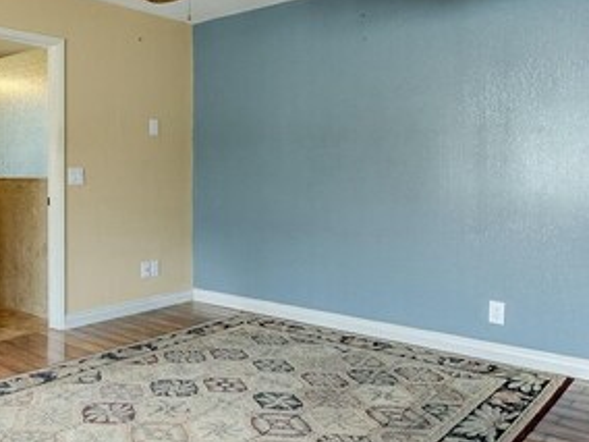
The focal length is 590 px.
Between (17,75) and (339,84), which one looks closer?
(339,84)

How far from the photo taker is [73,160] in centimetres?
412

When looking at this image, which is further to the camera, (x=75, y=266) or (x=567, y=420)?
(x=75, y=266)

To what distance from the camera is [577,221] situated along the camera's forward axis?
345 cm

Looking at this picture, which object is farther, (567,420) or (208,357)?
(208,357)

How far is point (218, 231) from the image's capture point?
4.95 metres

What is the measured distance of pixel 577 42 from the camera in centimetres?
336

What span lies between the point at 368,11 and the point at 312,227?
5.19 feet

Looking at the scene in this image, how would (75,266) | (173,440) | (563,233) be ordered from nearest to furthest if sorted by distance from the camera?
(173,440) < (563,233) < (75,266)

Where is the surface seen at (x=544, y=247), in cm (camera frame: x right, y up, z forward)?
(138, -13, 356)

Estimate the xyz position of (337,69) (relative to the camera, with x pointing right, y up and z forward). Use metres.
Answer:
(0.29, 1.10, 4.24)

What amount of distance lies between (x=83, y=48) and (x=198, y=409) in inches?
108

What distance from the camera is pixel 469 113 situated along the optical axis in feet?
12.3

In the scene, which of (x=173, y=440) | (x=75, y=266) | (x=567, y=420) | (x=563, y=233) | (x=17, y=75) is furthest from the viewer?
(x=17, y=75)

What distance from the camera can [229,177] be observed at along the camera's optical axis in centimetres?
486

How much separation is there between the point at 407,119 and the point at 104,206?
230 cm

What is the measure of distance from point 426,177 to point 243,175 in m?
1.52

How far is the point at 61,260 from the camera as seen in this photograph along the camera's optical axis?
13.5 ft

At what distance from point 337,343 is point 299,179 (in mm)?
1231

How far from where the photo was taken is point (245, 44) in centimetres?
468

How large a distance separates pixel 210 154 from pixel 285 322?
155 cm

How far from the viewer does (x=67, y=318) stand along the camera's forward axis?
4.14 m

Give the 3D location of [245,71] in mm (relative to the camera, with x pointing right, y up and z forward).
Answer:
(-413, 1218, 4690)
